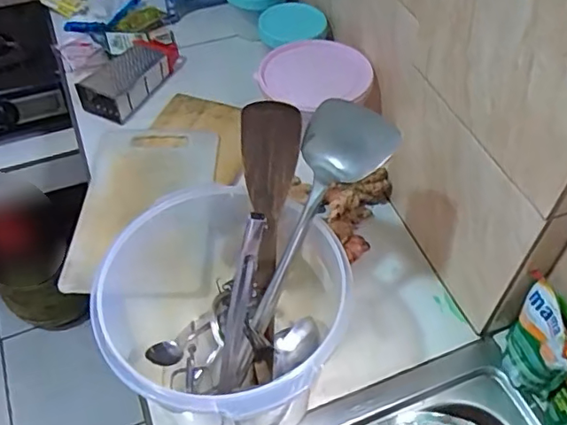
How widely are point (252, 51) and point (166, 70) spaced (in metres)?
0.190

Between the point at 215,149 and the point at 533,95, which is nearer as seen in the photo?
the point at 533,95

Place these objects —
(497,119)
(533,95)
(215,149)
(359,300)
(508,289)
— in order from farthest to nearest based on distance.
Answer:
(215,149) > (359,300) > (508,289) > (497,119) > (533,95)

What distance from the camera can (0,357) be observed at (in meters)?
1.670

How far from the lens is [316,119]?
0.615 m

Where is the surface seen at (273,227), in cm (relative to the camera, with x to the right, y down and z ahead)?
(-1.1, 1.8, 62.7)

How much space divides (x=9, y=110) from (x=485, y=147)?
41.56 inches

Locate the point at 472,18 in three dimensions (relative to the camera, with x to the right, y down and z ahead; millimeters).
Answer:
(204, -209, 600)

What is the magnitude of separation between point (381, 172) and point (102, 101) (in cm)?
53.0

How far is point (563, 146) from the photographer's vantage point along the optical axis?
1.704ft

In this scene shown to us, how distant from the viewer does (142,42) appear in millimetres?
1153

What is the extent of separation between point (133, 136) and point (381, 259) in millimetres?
481

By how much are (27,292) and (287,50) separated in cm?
101.3

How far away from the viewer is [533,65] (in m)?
0.523

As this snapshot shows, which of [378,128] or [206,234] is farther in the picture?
[206,234]

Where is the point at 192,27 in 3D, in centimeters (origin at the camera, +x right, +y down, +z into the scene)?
(-19.5, -40.2, 123.4)

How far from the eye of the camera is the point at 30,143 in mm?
1282

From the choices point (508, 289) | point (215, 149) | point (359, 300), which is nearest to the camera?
point (508, 289)

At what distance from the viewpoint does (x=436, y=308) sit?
0.786 m

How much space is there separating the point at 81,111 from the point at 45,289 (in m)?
0.669

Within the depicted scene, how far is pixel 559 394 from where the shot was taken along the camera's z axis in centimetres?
65.3

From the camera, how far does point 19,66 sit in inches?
51.67

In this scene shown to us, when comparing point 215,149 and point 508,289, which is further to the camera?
point 215,149
